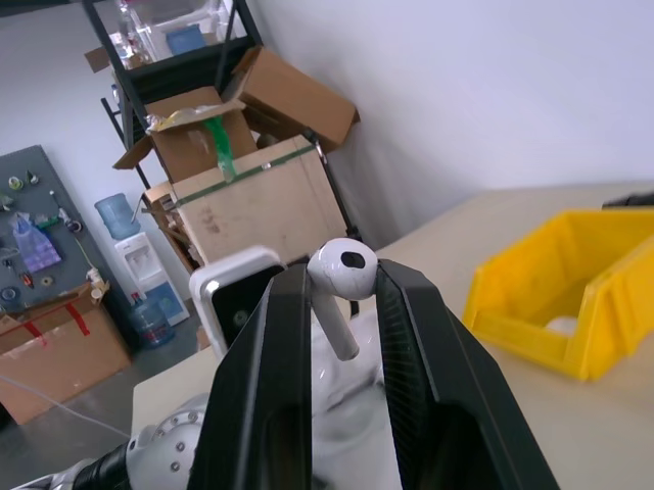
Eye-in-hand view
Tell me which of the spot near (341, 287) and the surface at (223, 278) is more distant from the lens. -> surface at (223, 278)
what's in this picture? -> A black two-finger gripper pinches a white earbud above a table, with a yellow bin to the right and shelves of cardboard boxes behind.
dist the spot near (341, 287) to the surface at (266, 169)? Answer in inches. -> 41.1
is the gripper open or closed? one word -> Closed
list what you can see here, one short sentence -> A gripper, a white earbud, a yellow bin, a table, cardboard boxes on a shelf, a water dispenser, blue water jugs and a grey pegboard.
